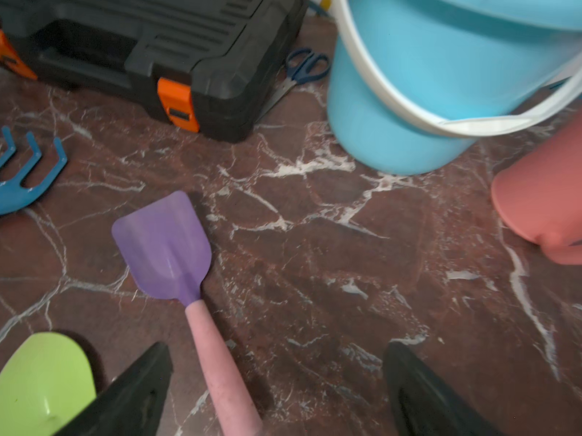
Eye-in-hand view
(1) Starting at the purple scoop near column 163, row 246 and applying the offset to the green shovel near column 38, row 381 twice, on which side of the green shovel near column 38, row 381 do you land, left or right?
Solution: left
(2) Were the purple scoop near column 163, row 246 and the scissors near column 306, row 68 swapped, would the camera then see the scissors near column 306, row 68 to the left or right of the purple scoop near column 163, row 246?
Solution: left
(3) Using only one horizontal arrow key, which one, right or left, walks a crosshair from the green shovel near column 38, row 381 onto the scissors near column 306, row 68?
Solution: right
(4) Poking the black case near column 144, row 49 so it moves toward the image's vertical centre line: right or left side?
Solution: left
